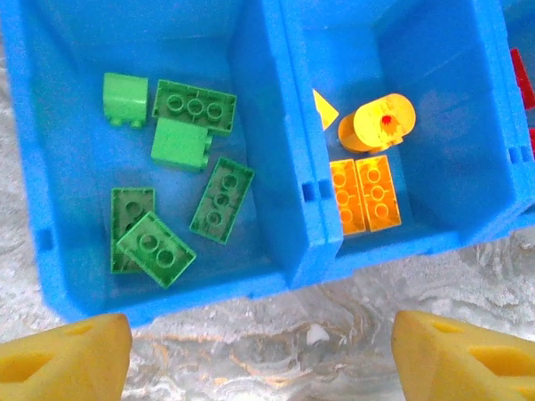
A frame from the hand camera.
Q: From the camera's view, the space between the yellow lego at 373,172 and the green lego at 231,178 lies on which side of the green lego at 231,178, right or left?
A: right
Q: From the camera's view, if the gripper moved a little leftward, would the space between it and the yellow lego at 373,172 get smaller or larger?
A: larger
